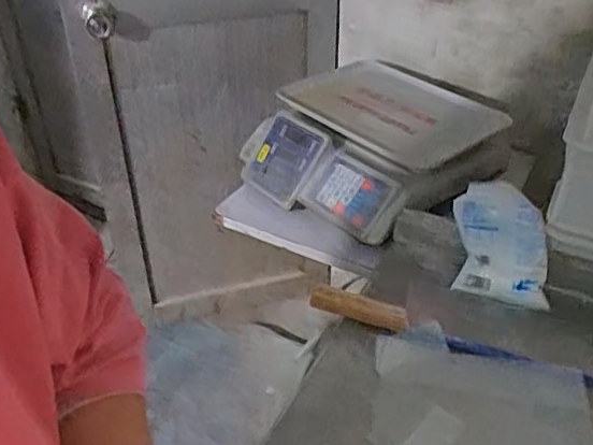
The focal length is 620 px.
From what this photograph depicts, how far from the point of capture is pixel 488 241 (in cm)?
79.3

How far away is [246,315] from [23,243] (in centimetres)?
155.5

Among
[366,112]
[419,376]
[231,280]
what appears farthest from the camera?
[231,280]

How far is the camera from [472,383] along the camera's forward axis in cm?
66.1

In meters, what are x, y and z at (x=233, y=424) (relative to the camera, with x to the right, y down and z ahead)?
(-0.160, 0.514, 1.589)

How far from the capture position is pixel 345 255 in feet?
2.962

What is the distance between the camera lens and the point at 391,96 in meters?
1.076

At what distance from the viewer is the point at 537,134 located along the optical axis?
3.892ft

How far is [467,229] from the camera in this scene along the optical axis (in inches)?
31.83

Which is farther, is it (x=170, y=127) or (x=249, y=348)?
(x=249, y=348)

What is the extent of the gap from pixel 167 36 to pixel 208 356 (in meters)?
0.882

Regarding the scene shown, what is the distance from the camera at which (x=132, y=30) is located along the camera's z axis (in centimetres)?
116.6

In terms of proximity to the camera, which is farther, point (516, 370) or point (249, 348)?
point (249, 348)

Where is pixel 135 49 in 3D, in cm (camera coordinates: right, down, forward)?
(-30.9, -33.2, 120.0)

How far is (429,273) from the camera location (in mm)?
817

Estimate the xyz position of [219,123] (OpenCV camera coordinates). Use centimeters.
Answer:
(-17.0, -22.0, 137.8)

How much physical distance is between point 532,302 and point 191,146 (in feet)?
2.893

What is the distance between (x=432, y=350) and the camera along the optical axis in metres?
0.684

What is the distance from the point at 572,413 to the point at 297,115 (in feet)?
1.958

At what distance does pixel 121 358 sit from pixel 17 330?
104mm

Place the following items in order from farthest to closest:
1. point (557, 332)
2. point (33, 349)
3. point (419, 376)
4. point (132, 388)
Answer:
point (557, 332) > point (419, 376) > point (132, 388) > point (33, 349)

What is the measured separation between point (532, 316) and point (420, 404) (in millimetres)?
218

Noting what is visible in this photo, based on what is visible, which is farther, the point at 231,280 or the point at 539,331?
the point at 231,280
